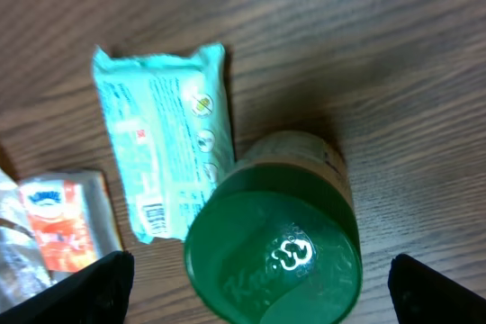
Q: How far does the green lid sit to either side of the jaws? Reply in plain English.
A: Roughly 0.4cm to the right.
